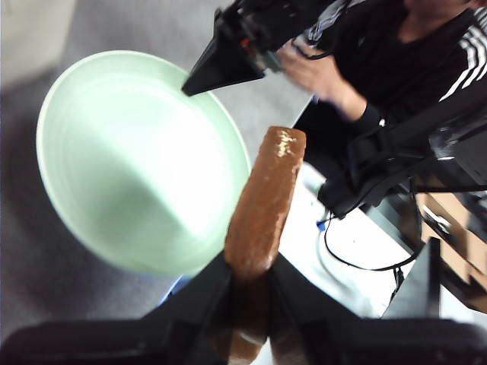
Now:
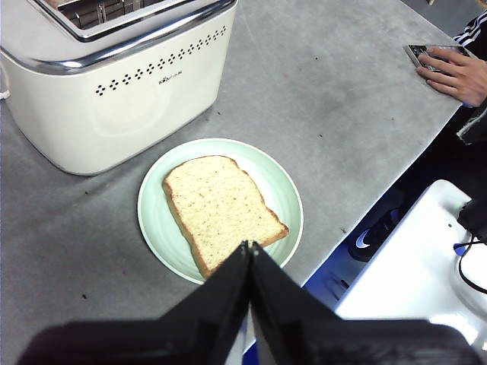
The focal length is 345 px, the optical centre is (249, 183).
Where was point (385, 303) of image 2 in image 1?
hidden
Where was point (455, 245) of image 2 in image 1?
[318, 222]
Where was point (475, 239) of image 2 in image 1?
[332, 214]
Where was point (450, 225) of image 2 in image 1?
[312, 203]
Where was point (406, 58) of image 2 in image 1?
hidden
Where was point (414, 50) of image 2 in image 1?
hidden
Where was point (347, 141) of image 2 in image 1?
hidden
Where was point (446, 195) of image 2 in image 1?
[307, 176]
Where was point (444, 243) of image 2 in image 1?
[310, 221]
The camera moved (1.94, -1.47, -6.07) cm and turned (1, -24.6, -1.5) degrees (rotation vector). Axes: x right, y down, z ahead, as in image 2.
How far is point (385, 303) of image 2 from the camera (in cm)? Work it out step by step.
In image 1: hidden, so can't triangulate
Depth by eye: about 42.1 cm
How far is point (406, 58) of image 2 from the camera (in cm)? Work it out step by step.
In image 1: hidden, so can't triangulate
Depth by eye: about 71.6 cm
